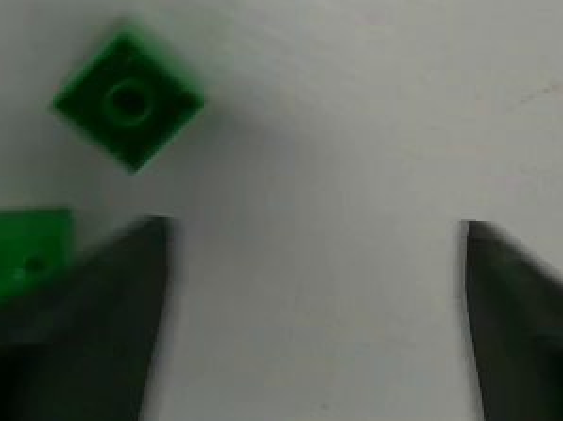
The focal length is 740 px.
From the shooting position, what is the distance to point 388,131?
258 mm

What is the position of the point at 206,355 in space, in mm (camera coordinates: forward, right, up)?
(291, -28, -55)

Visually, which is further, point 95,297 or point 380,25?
point 380,25

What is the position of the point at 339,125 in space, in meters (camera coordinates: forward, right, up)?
(0.254, 0.020, 0.029)

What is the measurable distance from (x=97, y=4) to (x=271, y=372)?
0.509ft

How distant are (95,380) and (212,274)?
0.534 ft

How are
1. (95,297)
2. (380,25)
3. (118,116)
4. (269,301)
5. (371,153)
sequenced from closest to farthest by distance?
1. (95,297)
2. (118,116)
3. (380,25)
4. (371,153)
5. (269,301)

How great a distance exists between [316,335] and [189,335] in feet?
0.159

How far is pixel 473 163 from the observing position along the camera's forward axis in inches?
10.59

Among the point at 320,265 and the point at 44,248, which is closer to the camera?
the point at 44,248

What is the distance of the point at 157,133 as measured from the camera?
224mm

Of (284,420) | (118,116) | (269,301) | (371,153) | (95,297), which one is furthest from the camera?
(284,420)

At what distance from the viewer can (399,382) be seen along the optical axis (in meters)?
0.312

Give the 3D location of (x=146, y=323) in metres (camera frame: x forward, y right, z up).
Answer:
(0.138, -0.024, -0.020)

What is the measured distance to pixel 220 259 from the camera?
0.272 meters

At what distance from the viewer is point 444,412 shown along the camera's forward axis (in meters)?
0.324

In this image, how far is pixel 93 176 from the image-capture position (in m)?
0.250

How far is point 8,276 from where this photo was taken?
9.47 inches

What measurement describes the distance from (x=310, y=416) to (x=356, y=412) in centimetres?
1.9

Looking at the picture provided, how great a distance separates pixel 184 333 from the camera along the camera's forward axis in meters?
0.284

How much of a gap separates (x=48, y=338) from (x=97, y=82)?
0.445 feet

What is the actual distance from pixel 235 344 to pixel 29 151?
0.346ft

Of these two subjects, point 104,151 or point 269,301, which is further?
point 269,301
